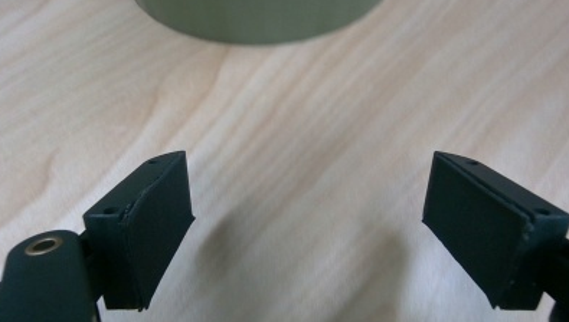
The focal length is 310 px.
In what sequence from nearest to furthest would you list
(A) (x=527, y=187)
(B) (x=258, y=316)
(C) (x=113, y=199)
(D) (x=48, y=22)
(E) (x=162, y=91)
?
(C) (x=113, y=199) → (B) (x=258, y=316) → (A) (x=527, y=187) → (E) (x=162, y=91) → (D) (x=48, y=22)

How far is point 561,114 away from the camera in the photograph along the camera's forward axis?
138mm

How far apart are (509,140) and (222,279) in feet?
0.423

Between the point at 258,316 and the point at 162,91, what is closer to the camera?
the point at 258,316

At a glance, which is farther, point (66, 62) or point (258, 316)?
point (66, 62)

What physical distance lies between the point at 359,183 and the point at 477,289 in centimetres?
5.3

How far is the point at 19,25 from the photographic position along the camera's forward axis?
16.2cm

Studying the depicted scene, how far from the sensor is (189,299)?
0.102 metres

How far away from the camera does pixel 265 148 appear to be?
5.07 inches

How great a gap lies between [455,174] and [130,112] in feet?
0.419

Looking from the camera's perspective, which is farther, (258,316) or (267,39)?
(267,39)

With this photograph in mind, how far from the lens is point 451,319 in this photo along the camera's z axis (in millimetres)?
100

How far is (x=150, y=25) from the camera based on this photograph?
16.3cm

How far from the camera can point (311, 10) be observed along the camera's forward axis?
142 mm

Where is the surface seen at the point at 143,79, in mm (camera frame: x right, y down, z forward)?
(-66, -38, 145)

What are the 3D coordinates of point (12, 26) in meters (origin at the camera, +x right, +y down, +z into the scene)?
(-0.141, -0.070, 0.161)

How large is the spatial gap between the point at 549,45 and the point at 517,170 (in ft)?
0.270

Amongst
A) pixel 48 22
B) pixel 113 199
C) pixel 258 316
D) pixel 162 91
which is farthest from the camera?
pixel 48 22

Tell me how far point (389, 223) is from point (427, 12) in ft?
0.409

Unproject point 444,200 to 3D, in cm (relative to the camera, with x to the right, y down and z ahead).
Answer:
(4.4, 1.1, 8.5)

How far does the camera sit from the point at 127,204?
2.59 inches

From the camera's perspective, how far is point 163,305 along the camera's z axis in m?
0.101

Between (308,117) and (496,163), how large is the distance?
0.079 m
